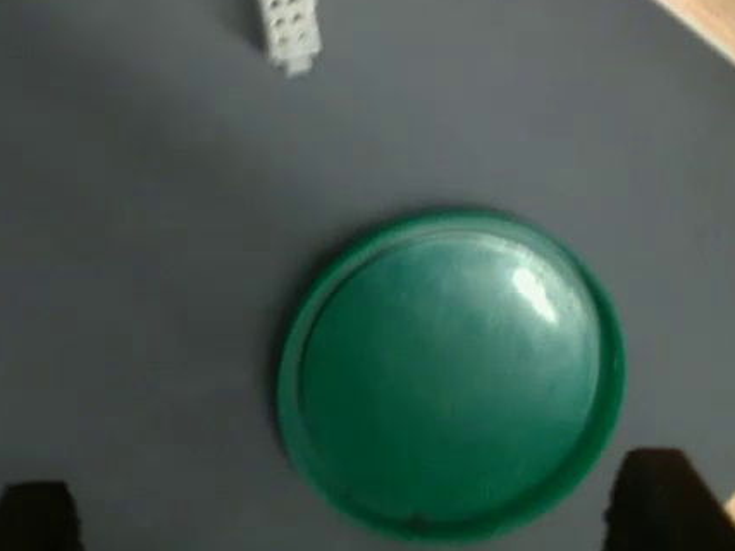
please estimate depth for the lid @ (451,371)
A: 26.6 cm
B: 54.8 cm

A

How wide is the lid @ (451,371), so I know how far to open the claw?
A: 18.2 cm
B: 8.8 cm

B

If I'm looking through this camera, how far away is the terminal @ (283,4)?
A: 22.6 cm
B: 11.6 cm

A

